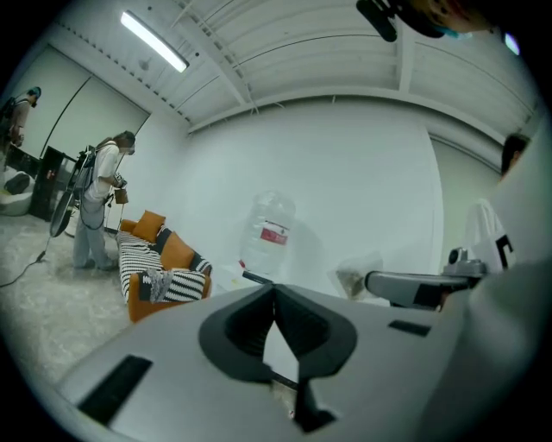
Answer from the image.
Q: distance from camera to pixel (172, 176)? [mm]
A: About 2173 millimeters from the camera.
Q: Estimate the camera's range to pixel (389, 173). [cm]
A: The camera is 73.9 centimeters from pixel (389, 173).
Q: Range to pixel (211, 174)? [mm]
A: 1524 millimeters, roughly.
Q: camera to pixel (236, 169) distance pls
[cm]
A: That's 134.5 centimeters.
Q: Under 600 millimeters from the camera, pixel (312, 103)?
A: no
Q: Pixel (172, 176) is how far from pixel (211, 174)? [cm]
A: Roughly 148.9 centimeters in a straight line.
